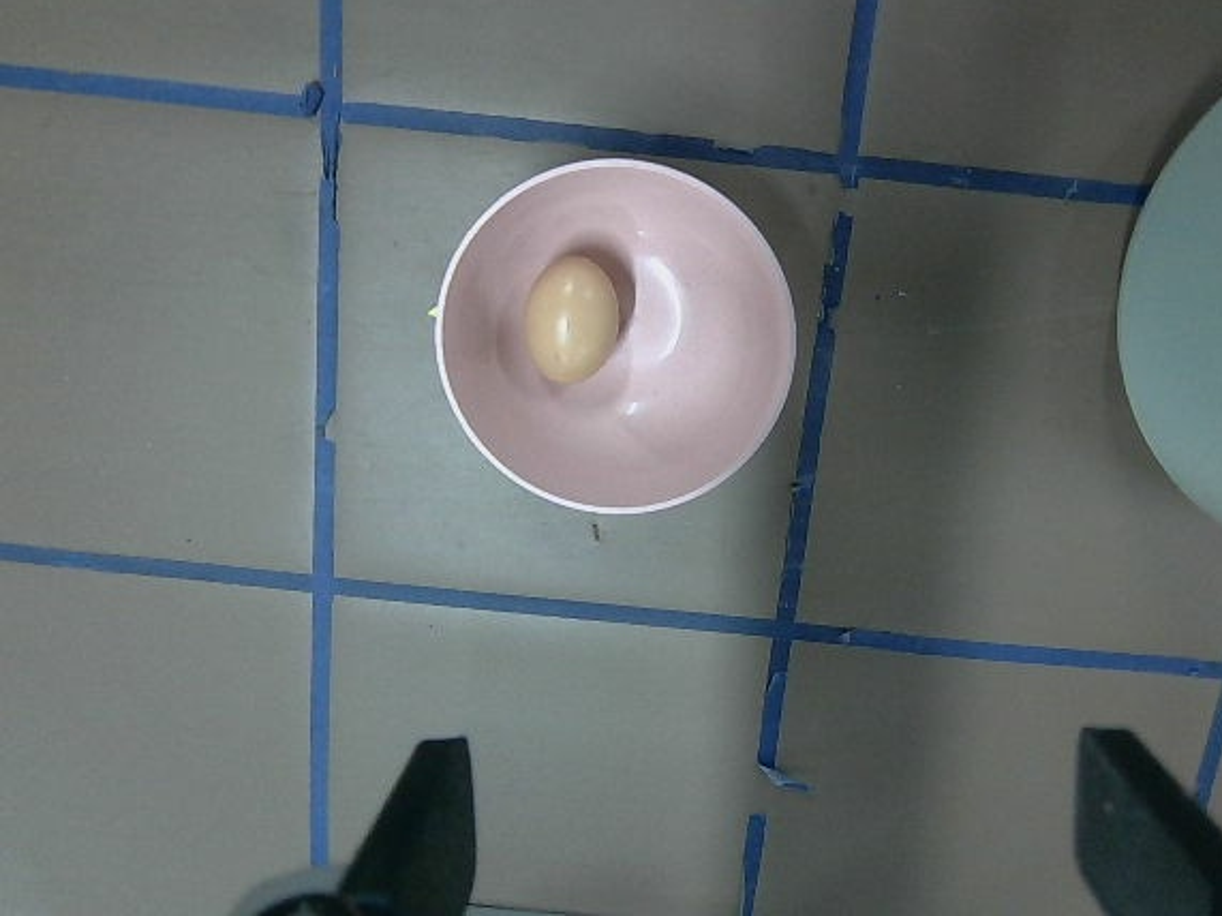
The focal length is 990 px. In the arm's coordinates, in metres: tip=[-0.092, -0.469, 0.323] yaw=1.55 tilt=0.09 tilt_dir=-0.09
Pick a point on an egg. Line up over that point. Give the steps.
Egg: at (572, 317)
Going straight down, the gripper lands at: (726, 401)
Offset right in the picture ~ -0.068 m
Offset up in the picture ~ 0.039 m
Picture right, in the arm's axes = (cos(yaw), sin(yaw)) = (cos(1.55), sin(1.55)) = (0.021, 1.000)
Picture up, in the arm's axes = (-sin(yaw), cos(yaw)) = (-1.000, 0.021)
Move = offset right * picture right + offset up * picture up = -0.068 * (0.021, 1.000) + 0.039 * (-1.000, 0.021) = (-0.040, -0.067) m
Target = tip + move = (-0.092, -0.469) + (-0.040, -0.067) = (-0.132, -0.536) m
Distance to move = sqrt((-0.040)**2 + (-0.067)**2) = 0.078 m
Lined up before the move (within 0.02 m)? 0.078 >= 0.02, so no
